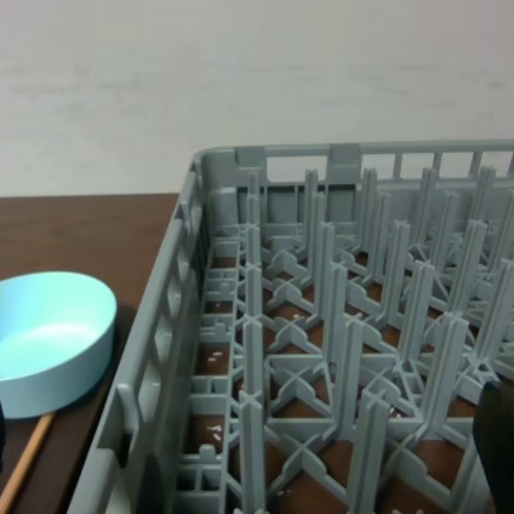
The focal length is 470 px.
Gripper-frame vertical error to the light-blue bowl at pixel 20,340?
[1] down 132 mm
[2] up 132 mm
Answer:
1
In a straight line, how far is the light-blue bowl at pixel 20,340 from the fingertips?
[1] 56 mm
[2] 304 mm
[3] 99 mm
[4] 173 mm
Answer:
2
